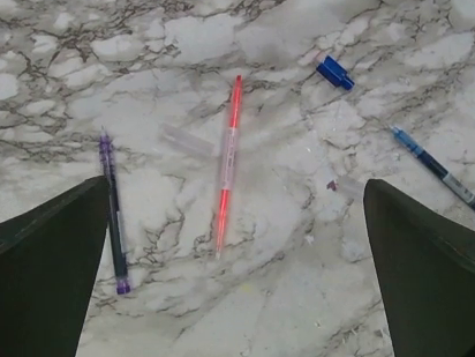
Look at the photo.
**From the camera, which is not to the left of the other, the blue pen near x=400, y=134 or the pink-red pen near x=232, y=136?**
the blue pen

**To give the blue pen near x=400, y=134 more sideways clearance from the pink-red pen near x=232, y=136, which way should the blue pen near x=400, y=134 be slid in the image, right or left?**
right

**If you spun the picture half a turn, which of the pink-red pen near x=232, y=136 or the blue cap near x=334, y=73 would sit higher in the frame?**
the pink-red pen

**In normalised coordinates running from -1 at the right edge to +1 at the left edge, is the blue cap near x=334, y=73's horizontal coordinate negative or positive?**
negative

